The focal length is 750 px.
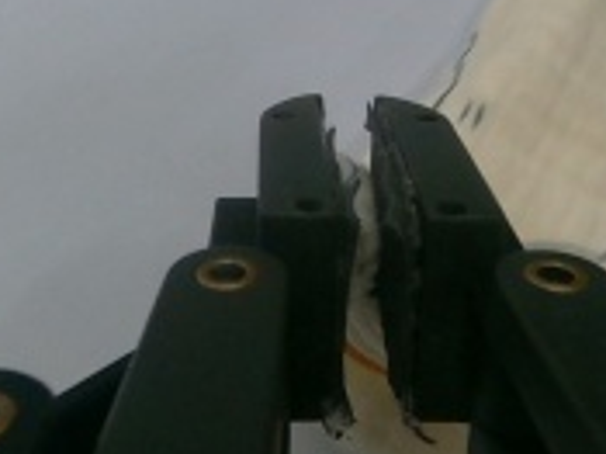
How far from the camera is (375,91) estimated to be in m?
0.17

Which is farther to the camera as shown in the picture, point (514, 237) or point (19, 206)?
point (19, 206)

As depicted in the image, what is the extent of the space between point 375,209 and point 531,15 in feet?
0.31

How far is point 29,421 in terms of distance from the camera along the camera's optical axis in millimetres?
62

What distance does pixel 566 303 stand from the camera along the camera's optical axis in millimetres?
73

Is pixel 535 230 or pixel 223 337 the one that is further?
pixel 535 230

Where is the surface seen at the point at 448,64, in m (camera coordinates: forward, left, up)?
(0.175, -0.034, 0.038)

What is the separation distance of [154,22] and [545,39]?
0.09m

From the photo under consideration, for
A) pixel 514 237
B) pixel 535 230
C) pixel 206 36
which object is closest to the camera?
pixel 514 237

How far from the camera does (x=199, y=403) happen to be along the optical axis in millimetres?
61

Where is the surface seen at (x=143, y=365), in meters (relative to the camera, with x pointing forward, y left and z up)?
(0.065, 0.014, -0.012)

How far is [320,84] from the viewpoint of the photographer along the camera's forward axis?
0.17 m

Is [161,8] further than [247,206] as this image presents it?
Yes

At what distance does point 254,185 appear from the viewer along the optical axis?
15.7 centimetres

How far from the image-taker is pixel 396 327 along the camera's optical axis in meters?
0.09

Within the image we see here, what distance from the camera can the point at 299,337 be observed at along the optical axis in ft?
0.29

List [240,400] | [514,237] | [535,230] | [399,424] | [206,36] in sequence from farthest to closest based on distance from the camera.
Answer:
1. [206,36]
2. [535,230]
3. [399,424]
4. [514,237]
5. [240,400]

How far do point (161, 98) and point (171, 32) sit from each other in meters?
0.02

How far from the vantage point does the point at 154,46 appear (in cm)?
17.4

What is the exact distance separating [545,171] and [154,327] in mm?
108

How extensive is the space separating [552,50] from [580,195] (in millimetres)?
37

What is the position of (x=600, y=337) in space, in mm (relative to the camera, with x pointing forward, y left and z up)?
(69, -27, -10)
